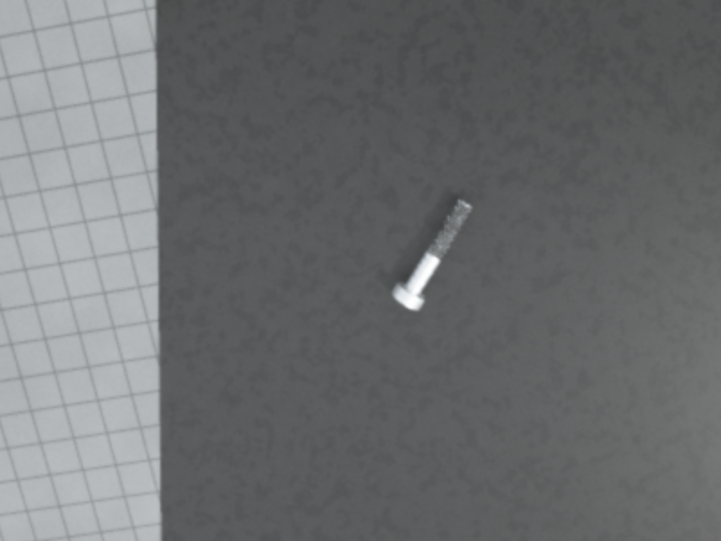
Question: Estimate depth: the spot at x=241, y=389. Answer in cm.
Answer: 31.0cm

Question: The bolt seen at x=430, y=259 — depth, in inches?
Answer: 11.1in

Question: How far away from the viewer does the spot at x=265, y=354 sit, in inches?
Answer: 12.1in

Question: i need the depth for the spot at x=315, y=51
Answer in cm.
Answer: 28.3cm

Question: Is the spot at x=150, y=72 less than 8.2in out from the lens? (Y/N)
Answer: N

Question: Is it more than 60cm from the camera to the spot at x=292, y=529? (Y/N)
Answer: N

